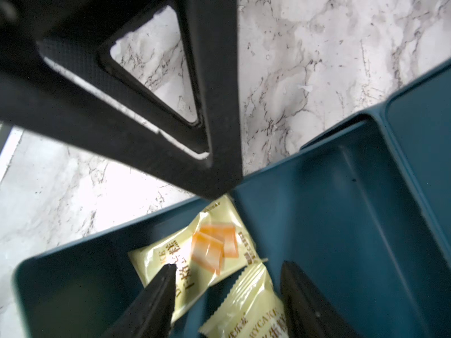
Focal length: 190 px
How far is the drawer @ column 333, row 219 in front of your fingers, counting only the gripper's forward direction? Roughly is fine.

The drawer @ column 333, row 219: 2 in.

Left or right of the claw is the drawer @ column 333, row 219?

Hmm, right.

